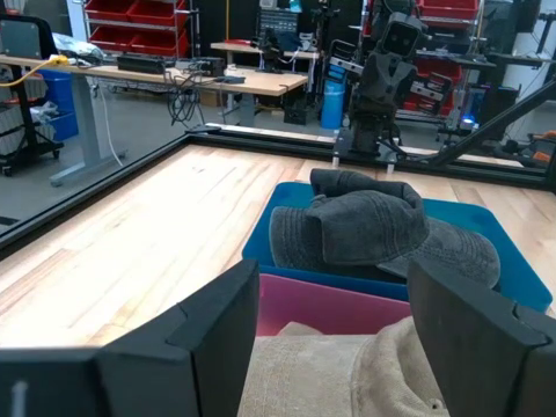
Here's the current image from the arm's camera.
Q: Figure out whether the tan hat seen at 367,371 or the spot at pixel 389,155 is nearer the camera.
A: The tan hat seen at 367,371 is closest.
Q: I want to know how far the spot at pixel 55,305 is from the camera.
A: The spot at pixel 55,305 sits about 37.6 centimeters away.
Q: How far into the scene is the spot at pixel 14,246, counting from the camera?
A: 45.7 centimeters from the camera.
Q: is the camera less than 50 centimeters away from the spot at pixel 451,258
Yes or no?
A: yes
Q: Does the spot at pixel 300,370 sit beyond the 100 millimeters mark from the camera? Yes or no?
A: yes
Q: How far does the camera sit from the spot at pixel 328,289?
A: 34.4 centimeters.
